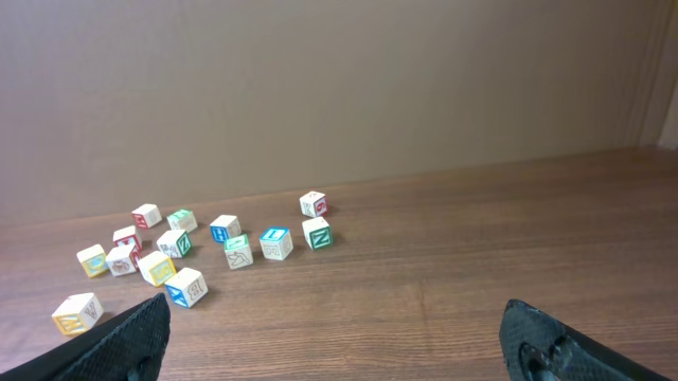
Question: Which direction, left or right, would a camera pan that heads toward the pale wooden letter cube located at (236,247)?
Answer: Left.

Question: Annotating this image, I draw a line starting at the pale wooden letter cube located at (236,247) and ending at the gripper. Does it head right or left?
Answer: Right.

